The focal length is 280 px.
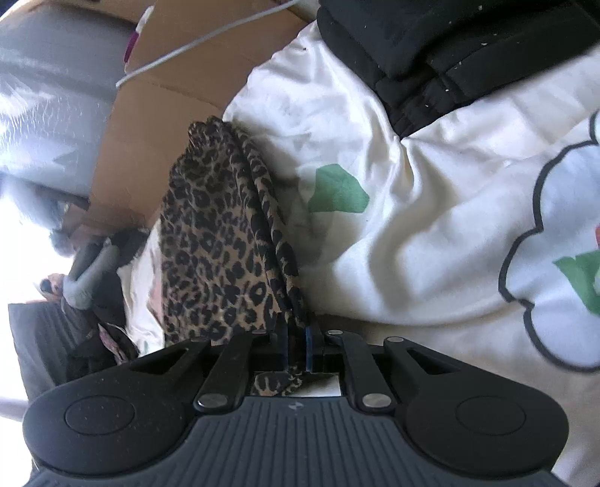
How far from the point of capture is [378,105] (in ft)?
0.544

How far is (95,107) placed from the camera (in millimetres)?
438

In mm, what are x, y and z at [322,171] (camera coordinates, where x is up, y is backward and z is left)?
(64, -206, -18)

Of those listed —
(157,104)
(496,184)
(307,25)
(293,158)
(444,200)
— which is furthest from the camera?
(157,104)

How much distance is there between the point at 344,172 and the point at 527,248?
13.2cm

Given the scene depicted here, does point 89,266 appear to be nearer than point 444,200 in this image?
No

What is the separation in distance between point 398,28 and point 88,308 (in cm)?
99.5

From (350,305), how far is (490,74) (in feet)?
0.502

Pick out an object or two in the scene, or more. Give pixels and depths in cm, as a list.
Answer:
- white printed bedding (431, 232): 12.8 cm

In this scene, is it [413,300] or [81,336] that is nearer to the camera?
[413,300]

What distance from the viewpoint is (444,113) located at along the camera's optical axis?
0.450ft

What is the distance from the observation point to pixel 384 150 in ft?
0.564

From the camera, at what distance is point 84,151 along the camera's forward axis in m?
0.528

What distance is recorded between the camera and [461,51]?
0.334 feet

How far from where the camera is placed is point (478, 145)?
0.414 feet

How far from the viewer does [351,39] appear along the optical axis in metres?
0.181

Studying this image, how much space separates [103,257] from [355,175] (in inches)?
34.18

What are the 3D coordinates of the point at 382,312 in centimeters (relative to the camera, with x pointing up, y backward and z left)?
(-3.0, -13.4, -4.3)
